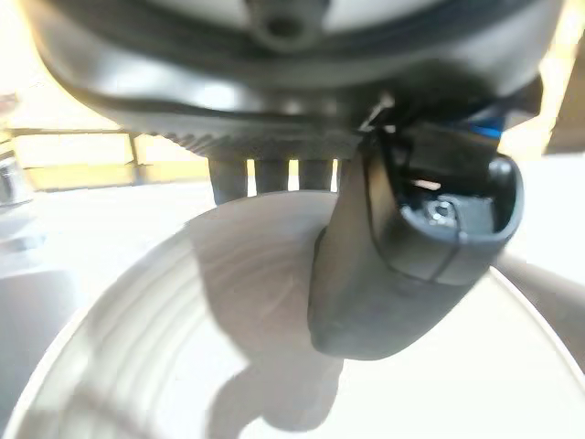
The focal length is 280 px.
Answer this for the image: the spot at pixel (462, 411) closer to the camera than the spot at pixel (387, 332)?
nope

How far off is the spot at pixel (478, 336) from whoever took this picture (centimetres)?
12.7 cm

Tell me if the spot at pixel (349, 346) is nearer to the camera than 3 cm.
nope

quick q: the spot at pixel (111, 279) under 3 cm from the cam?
nope

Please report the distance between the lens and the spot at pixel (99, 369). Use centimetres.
7.7 cm

